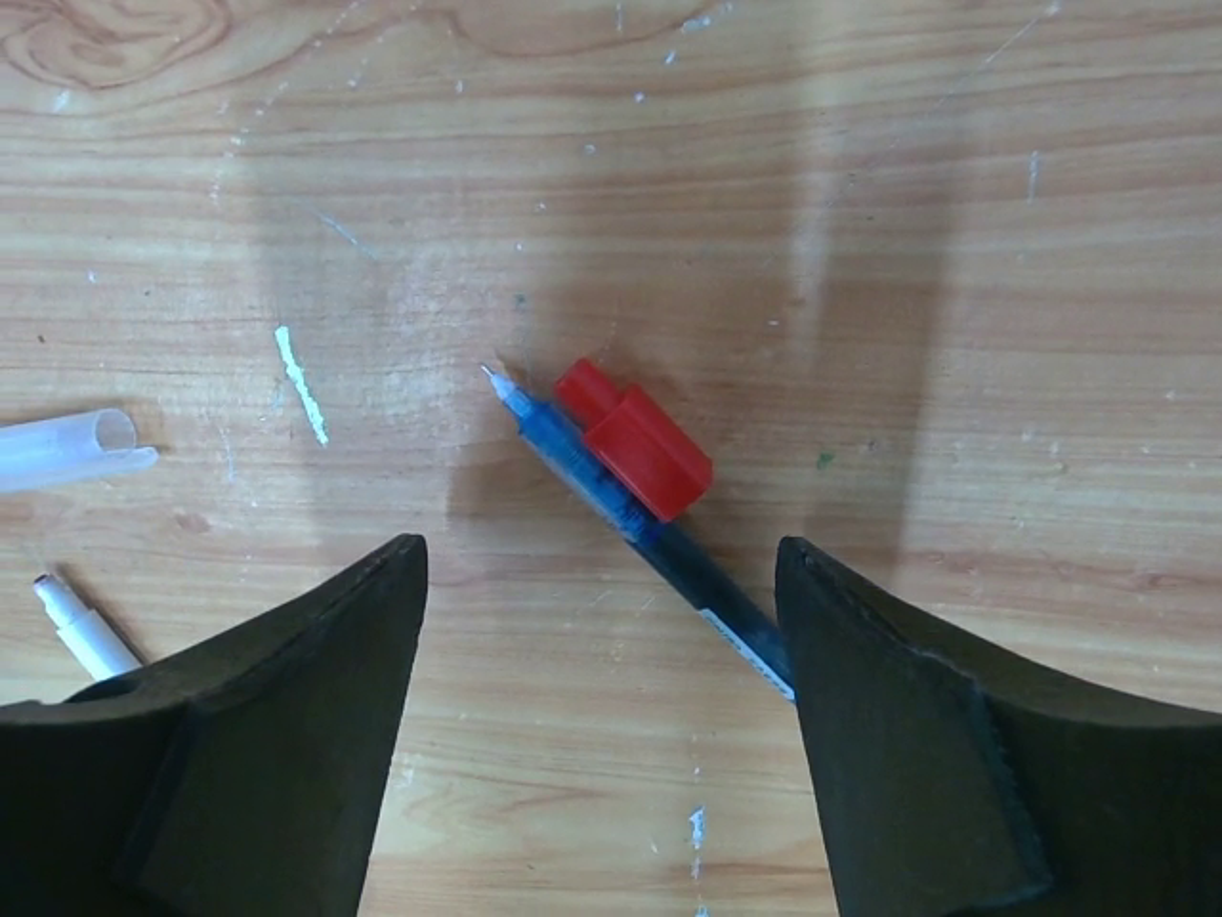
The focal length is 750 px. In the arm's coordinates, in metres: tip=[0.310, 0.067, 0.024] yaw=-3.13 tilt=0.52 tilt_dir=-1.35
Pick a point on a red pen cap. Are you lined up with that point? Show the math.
Red pen cap: at (634, 438)
Going straight down, the gripper lands at: (581, 527)
Error right in the picture ≈ 0.012 m
Error up in the picture ≈ 0.025 m
Picture right, in the arm's axes = (cos(yaw), sin(yaw)) = (cos(-3.13), sin(-3.13)) = (-1.000, -0.012)
Picture up, in the arm's axes = (-sin(yaw), cos(yaw)) = (0.012, -1.000)
Move = error right * picture right + error up * picture up = 0.012 * (-1.000, -0.012) + 0.025 * (0.012, -1.000) = (-0.012, -0.025) m
New position = tip + move = (0.310, 0.067) + (-0.012, -0.025) = (0.298, 0.042) m
Length of the move = sqrt((-0.012)^2 + (-0.025)^2) = 0.028 m
Lined up (within 0.02 m)? 0.028 >= 0.02, so no
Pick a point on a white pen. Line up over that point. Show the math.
White pen: at (86, 635)
Going straight down, the gripper lands at: (581, 527)
Error right in the picture ≈ -0.121 m
Error up in the picture ≈ -0.034 m
Picture right, in the arm's axes = (cos(yaw), sin(yaw)) = (cos(-3.13), sin(-3.13)) = (-1.000, -0.012)
Picture up, in the arm's axes = (-sin(yaw), cos(yaw)) = (0.012, -1.000)
Move = error right * picture right + error up * picture up = -0.121 * (-1.000, -0.012) + (-0.034) * (0.012, -1.000) = (0.121, 0.035) m
New position = tip + move = (0.310, 0.067) + (0.121, 0.035) = (0.431, 0.102) m
Length of the move = sqrt(0.121^2 + 0.035^2) = 0.126 m
Lined up already (within 0.02 m)? 0.126 >= 0.02, so no
